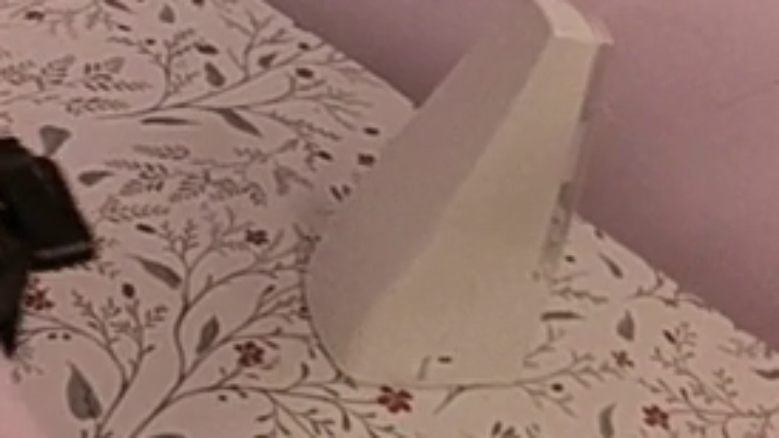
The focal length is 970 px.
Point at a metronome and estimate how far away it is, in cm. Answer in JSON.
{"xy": [461, 206], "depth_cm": 43.4}
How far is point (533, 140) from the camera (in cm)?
43.0
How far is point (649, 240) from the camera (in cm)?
74.7
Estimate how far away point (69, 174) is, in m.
0.511
